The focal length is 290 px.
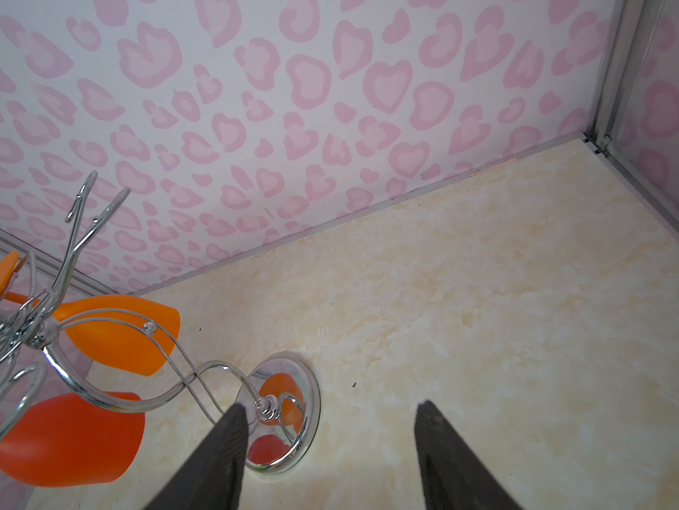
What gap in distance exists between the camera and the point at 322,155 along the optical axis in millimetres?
520

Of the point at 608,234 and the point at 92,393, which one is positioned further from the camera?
the point at 608,234

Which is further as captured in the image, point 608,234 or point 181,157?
point 181,157

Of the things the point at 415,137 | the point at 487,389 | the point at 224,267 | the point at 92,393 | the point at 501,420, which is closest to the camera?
the point at 92,393

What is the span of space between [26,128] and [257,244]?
1.446 ft

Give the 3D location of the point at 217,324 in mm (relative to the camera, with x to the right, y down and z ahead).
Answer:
(-254, 136, 580)

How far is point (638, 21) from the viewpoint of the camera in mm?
371

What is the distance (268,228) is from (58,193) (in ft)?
1.408

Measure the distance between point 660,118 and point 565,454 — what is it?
429 millimetres

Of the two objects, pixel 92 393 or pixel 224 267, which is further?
pixel 224 267

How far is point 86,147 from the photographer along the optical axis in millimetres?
494

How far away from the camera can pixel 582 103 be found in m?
0.469

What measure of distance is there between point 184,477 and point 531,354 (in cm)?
38.5

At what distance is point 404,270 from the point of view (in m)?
0.471

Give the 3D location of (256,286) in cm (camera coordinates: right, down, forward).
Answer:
(-17.6, 6.3, 59.3)

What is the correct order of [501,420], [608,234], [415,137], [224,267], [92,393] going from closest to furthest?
[92,393]
[501,420]
[608,234]
[415,137]
[224,267]

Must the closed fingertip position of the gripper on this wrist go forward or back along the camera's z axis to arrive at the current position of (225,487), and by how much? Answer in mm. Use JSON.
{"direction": "back", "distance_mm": 19}

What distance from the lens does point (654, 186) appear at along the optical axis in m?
0.434

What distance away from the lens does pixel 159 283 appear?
0.779 meters

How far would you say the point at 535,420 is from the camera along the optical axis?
0.309 metres

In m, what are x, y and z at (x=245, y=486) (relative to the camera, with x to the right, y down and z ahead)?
(-0.130, 0.299, 0.386)

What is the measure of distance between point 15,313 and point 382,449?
1.206 feet

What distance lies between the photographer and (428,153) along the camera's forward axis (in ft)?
1.722

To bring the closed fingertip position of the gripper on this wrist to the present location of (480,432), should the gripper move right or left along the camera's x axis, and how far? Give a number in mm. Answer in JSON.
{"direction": "right", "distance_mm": 160}

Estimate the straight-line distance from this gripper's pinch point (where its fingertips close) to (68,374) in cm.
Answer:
22.3

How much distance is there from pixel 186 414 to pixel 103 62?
0.539m

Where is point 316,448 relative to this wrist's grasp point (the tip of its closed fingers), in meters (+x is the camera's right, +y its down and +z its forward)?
(-0.026, 0.190, 0.283)
